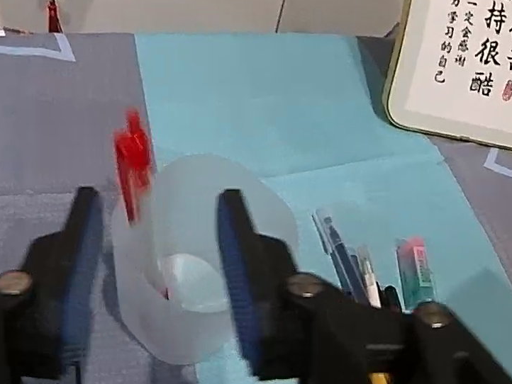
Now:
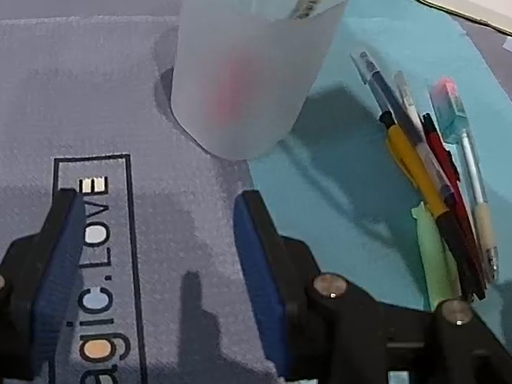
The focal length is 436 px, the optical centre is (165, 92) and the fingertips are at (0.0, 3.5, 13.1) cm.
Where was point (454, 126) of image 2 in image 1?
[418, 295]
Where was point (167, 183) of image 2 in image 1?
out of view
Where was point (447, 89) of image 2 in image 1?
[414, 254]
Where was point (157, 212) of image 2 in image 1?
out of view
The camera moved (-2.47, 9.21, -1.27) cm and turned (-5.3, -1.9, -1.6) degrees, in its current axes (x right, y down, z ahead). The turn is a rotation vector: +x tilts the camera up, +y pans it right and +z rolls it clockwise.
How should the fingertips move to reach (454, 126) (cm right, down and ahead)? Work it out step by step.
In image 1: (418, 295)
Lens distortion: too large to triangulate
Estimated depth ≈ 24.2 cm
Right of the camera ≈ 19.2 cm
Down from the camera ≈ 2.3 cm
From the fingertips = (right, down, depth) − fingertips = (19.2, 2.3, 24.2) − (0.0, 3.5, 13.1) = (19.2, -1.2, 11.1) cm
Would closing now pinch that exact spot? no
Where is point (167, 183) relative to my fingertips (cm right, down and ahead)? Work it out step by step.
In image 1: out of view, so can't triangulate
Estimated depth ≈ 21.7 cm
Right of the camera = (x − centre x) × depth ÷ focal length = (167 − 165) × 21.7 ÷ 436 = 0.1 cm
Down from the camera = (y − centre y) × depth ÷ focal length = (183 − 92) × 21.7 ÷ 436 = 4.5 cm
From the fingertips = (right, down, depth) − fingertips = (0.1, 4.5, 21.7) − (0.0, 3.5, 13.1) = (0.1, 1.0, 8.6) cm
Would closing now pinch that exact spot? no
